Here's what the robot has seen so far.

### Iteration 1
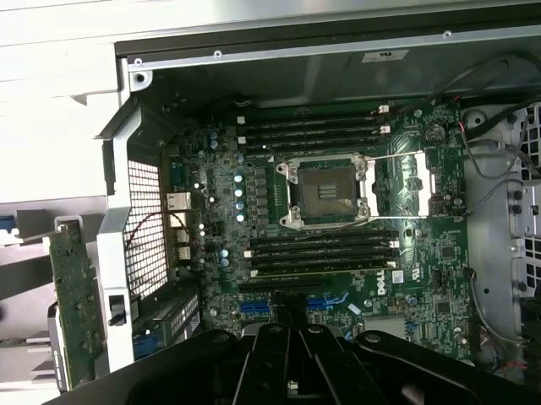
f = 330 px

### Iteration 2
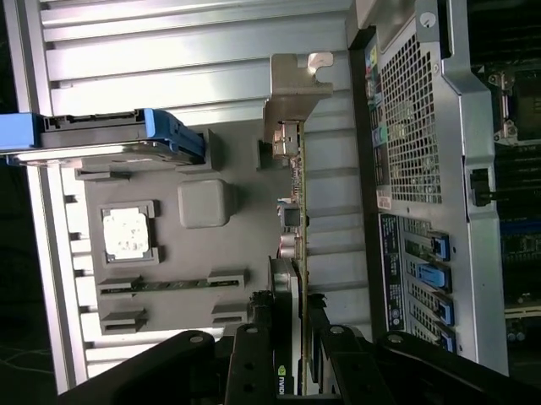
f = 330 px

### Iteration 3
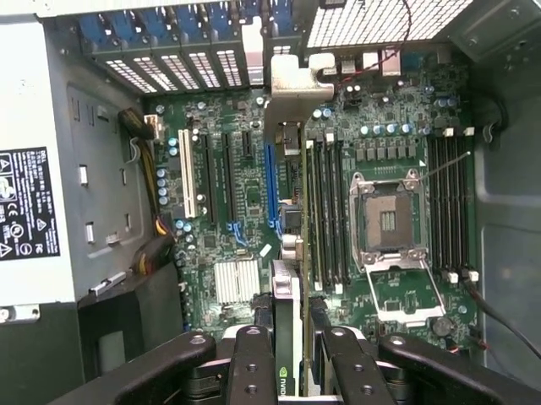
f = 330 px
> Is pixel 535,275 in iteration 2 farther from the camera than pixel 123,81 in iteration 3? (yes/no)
yes
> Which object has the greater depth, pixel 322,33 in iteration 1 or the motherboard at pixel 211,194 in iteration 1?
the motherboard at pixel 211,194 in iteration 1

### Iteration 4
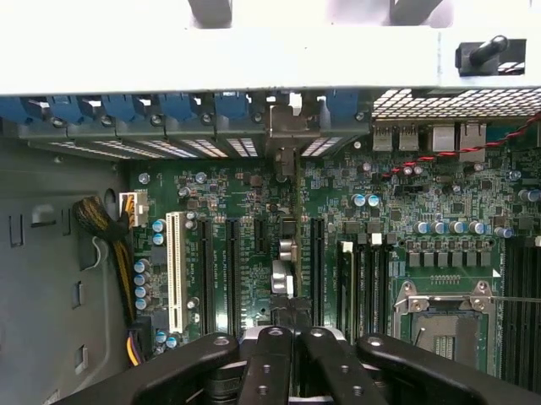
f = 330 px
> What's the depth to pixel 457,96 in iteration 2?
around 0.173 m
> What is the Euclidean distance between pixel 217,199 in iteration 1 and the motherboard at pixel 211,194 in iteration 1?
around 0.008 m
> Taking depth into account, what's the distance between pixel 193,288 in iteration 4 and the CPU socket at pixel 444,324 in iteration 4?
around 0.188 m
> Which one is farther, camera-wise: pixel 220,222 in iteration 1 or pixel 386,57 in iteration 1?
pixel 220,222 in iteration 1
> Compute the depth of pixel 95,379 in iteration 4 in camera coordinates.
around 0.204 m
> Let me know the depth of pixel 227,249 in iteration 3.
around 0.340 m
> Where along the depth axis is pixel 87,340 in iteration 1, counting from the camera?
around 0.335 m
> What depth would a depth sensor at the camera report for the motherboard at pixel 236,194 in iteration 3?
around 0.337 m
